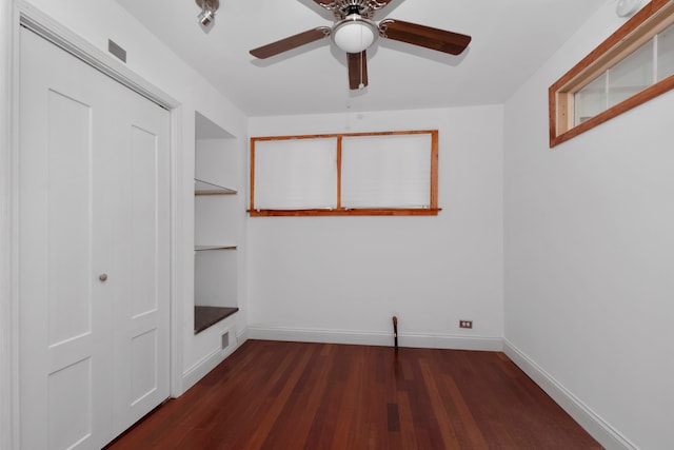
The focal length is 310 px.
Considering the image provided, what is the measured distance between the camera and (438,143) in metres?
3.42

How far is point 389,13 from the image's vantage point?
187cm

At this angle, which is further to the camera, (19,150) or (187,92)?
(187,92)

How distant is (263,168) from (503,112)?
273cm

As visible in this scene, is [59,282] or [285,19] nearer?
[59,282]

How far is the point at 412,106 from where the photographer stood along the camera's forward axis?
3402 millimetres

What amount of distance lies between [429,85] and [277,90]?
1437 mm

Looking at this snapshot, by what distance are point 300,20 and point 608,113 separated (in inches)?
76.3

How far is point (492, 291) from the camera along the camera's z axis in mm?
3334

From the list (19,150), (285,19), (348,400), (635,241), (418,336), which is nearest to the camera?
(19,150)

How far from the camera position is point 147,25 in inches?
80.5

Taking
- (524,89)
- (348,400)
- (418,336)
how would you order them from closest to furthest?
(348,400)
(524,89)
(418,336)

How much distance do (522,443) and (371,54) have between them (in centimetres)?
281

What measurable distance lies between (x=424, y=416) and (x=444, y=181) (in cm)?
229

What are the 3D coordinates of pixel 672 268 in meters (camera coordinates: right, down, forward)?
(1.56, 0.20, 1.44)

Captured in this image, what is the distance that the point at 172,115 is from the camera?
2.38m

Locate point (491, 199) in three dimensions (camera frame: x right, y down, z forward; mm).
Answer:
(1671, -274, 3352)

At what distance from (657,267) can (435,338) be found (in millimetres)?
2201

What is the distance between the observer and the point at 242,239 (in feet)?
11.8

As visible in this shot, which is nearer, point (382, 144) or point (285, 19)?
point (285, 19)

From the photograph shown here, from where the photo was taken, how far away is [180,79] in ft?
7.97

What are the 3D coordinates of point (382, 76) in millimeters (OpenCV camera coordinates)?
(402, -1305, 2719)

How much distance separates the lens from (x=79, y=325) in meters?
1.66
